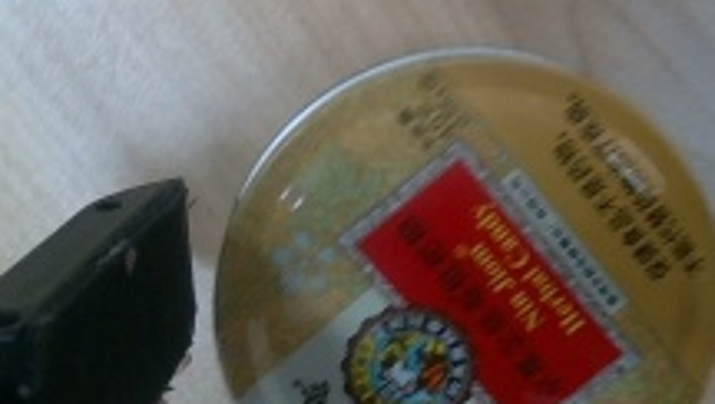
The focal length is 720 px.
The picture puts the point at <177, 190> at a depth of ninety-two millimetres.
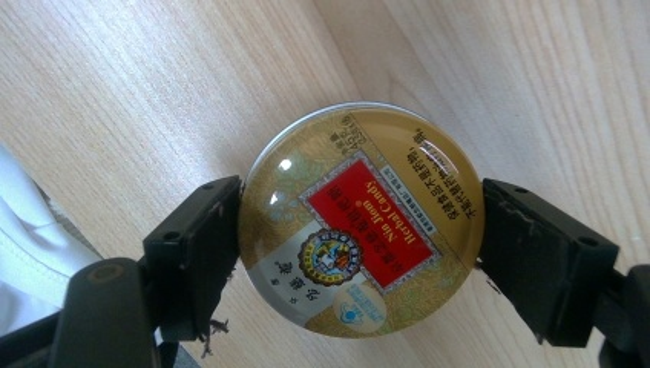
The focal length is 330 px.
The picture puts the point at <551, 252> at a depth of sixty-nine millimetres.
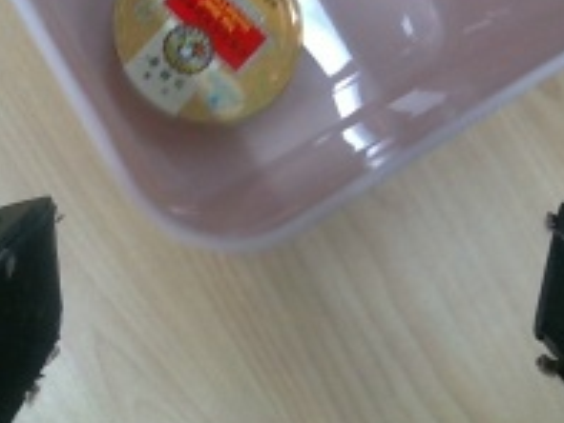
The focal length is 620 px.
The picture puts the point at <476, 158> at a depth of two hundred seventy-seven millimetres.
